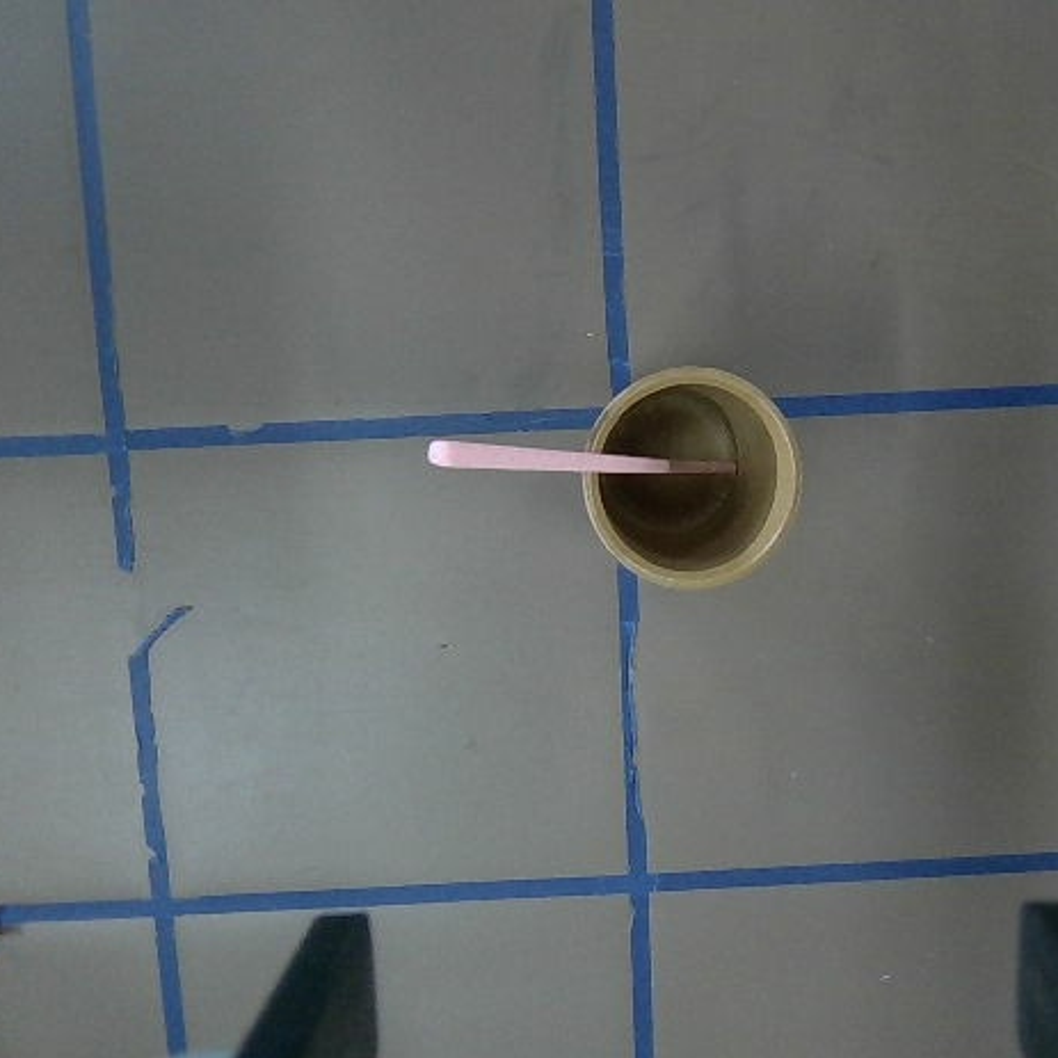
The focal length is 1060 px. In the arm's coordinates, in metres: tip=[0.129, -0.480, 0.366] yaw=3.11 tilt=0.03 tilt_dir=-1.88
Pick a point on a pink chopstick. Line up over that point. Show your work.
Pink chopstick: pixel (563, 458)
Where the gripper would land: (632, 614)
Error right in the image ≈ -0.026 m
Error up in the image ≈ 0.076 m
Image right, in the arm's axes = (cos(yaw), sin(yaw)) = (cos(3.11), sin(3.11)) = (-1.000, 0.032)
Image up, in the arm's axes = (-sin(yaw), cos(yaw)) = (-0.032, -1.000)
Move = error right × image right + error up × image up = -0.026 × (-1.000, 0.032) + 0.076 × (-0.032, -1.000) = (0.024, -0.077) m
New position = tip + move = (0.129, -0.480) + (0.024, -0.077) = (0.153, -0.557) m
Length of the move = √(0.024² + (-0.077)²) = 0.081 m
Lined up to begin with (within 0.02 m)? 0.081 ≥ 0.02, so no
